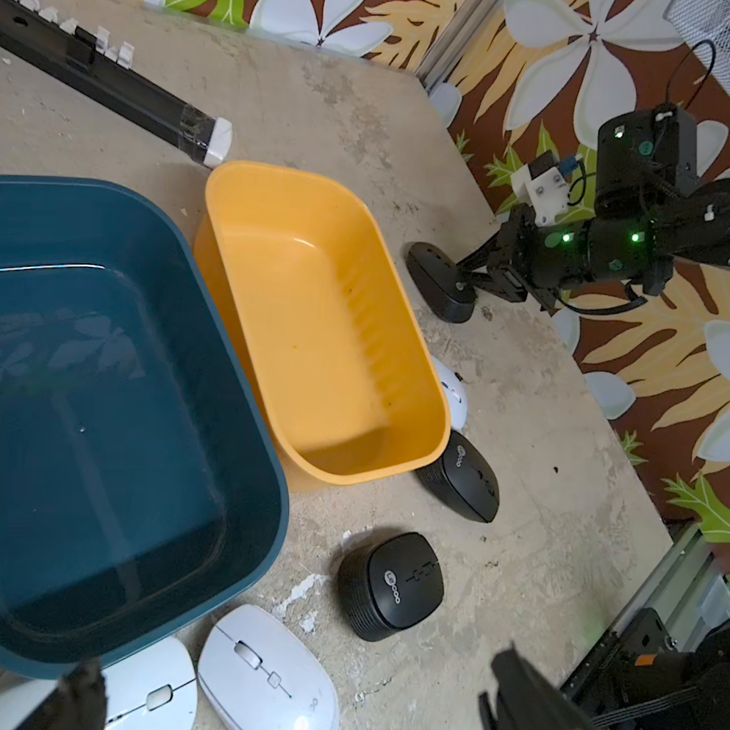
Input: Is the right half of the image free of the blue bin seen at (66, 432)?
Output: yes
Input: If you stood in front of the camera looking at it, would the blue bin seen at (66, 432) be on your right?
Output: yes
